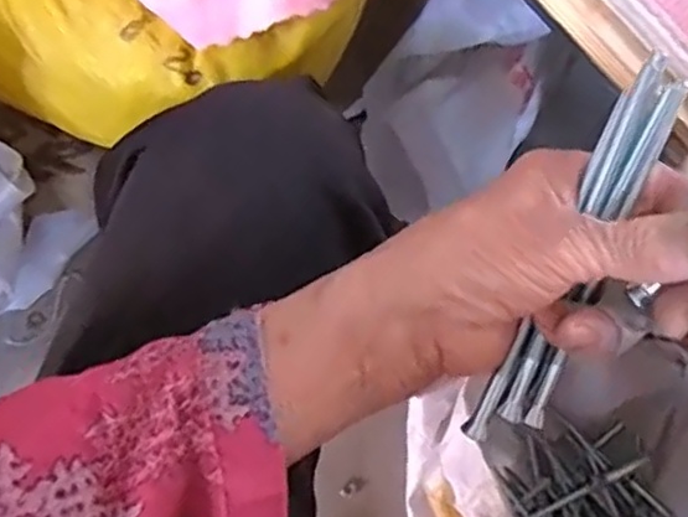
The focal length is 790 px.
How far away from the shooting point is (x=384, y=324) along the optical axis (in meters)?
0.291

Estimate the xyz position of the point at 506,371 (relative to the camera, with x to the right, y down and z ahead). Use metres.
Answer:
(0.063, 0.043, 0.314)

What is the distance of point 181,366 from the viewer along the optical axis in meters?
0.309

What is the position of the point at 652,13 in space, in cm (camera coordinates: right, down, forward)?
(13.3, -10.6, 33.1)

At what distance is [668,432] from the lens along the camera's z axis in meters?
0.711

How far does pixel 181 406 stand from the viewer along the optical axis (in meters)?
0.303

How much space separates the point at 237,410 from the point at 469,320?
92mm

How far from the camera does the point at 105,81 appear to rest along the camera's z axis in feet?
1.432

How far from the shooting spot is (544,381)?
318 mm

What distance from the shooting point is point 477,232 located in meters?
0.279

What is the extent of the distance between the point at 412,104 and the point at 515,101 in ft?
0.254

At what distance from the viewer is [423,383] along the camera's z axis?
313mm

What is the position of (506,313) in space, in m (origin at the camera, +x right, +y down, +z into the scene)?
(0.059, 0.019, 0.290)

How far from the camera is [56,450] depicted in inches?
12.21

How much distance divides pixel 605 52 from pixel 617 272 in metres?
0.116
